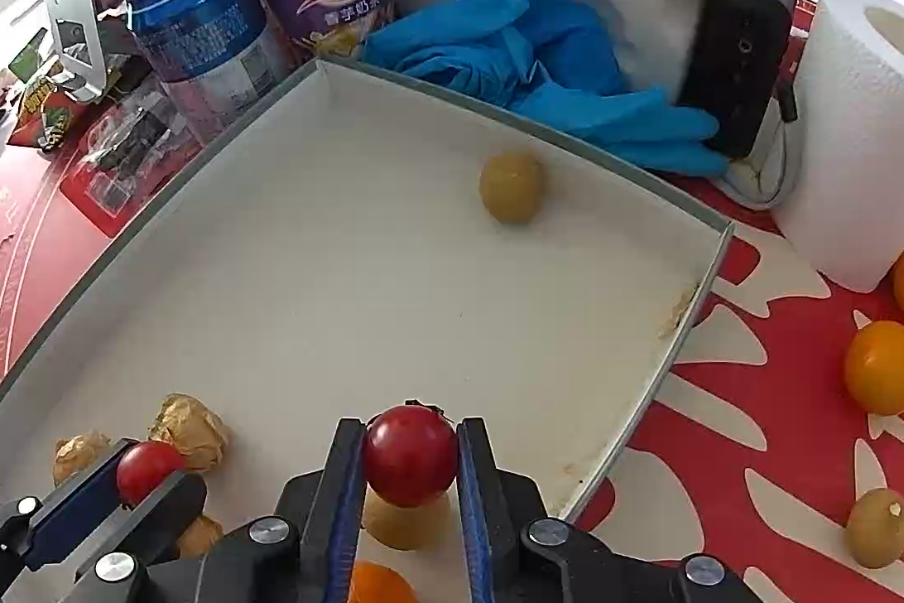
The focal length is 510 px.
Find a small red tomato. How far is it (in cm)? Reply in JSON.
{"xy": [411, 452], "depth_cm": 10.6}
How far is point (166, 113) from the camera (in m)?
0.27
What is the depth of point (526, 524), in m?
0.08
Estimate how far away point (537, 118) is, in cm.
19.0
